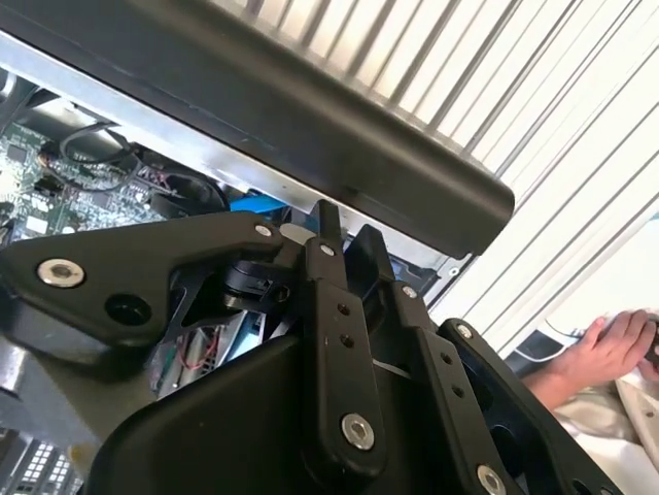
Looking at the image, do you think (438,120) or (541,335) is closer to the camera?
(438,120)

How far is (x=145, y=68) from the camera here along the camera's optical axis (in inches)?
5.19

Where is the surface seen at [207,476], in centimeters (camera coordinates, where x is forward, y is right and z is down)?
(5.5, -1.7, 3.1)

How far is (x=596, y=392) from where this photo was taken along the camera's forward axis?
74.0 cm

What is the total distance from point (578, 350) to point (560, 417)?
132mm

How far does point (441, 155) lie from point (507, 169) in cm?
22.9

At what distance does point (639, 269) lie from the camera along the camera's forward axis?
601 mm

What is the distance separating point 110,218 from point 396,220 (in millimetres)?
250

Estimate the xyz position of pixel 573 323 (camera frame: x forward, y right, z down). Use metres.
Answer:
(0.659, 0.399, 0.124)

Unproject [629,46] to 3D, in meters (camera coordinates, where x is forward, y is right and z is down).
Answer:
(0.317, 0.236, -0.157)

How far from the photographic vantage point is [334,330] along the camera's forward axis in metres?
0.084

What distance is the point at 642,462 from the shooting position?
67.5cm

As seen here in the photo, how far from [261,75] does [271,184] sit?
0.130 feet

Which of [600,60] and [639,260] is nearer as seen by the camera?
[600,60]

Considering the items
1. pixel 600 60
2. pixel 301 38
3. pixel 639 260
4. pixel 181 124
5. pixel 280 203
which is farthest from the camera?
pixel 639 260

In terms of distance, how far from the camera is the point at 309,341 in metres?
0.082

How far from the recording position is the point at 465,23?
29.9 cm

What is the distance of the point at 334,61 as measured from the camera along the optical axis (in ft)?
0.986

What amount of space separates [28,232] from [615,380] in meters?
0.918

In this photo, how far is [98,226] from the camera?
12.70 inches

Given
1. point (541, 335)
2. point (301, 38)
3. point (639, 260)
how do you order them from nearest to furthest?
point (301, 38)
point (639, 260)
point (541, 335)

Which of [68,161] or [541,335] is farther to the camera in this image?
[541,335]
